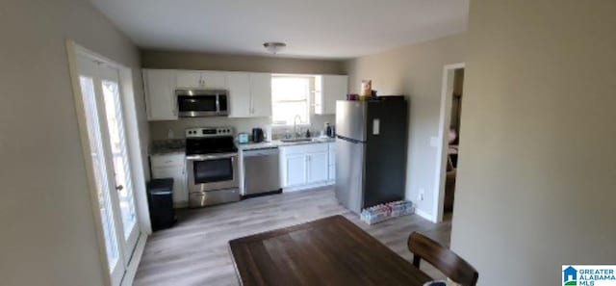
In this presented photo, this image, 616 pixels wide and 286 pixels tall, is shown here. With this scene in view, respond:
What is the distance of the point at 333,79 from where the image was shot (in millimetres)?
5051

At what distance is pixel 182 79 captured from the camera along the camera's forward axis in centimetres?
400

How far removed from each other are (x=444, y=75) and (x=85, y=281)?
3.72 metres

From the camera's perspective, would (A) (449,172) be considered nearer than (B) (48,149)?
No

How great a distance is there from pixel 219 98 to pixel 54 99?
9.62 ft

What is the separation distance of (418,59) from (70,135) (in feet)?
12.0

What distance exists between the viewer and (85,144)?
5.29ft

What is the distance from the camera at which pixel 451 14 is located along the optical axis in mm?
2350

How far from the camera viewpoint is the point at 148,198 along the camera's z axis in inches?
130

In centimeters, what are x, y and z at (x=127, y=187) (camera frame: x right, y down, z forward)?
(-197, 48, 290)

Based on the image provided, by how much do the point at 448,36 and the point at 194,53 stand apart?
11.9ft

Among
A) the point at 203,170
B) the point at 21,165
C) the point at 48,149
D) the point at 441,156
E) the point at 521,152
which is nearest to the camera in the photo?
the point at 21,165

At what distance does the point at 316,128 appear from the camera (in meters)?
5.36

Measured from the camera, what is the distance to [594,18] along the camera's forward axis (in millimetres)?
1193

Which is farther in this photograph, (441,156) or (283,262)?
(441,156)

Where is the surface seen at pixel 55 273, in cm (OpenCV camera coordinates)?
(-113, 58, 119)

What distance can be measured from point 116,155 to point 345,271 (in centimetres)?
256

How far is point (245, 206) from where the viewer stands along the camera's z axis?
409 centimetres

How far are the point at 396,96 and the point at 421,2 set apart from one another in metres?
1.81

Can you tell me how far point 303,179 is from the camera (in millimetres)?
4723

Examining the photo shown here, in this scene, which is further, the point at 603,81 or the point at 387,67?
the point at 387,67

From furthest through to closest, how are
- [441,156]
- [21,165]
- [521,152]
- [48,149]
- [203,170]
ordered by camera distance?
[203,170]
[441,156]
[521,152]
[48,149]
[21,165]

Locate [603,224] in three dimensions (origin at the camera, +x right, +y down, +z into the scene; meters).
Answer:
(1.38, 0.38, 1.24)
